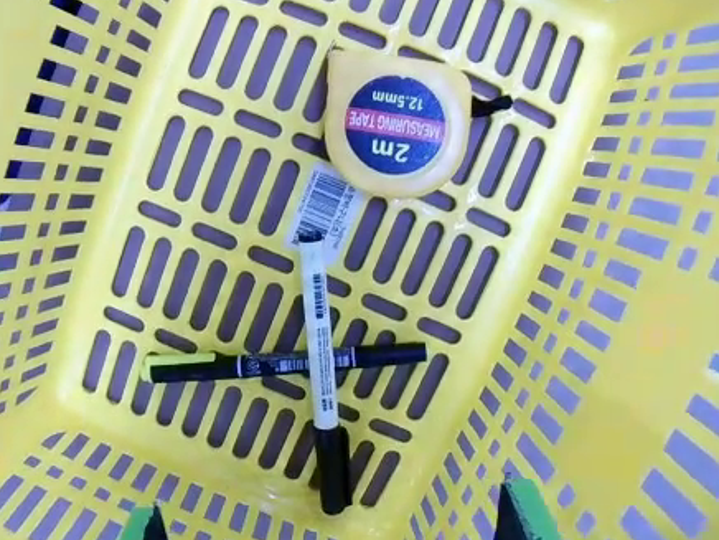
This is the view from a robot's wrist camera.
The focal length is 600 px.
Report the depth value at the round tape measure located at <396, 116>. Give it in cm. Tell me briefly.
23.2 centimetres, roughly.
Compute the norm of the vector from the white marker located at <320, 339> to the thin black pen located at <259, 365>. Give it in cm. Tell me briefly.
Straight line: 3.2 centimetres.
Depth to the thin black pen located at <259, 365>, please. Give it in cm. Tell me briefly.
26.0 centimetres, roughly.
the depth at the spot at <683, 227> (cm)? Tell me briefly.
Around 17.3 centimetres.
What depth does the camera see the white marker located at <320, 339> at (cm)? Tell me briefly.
I'd estimate 25.2 centimetres.
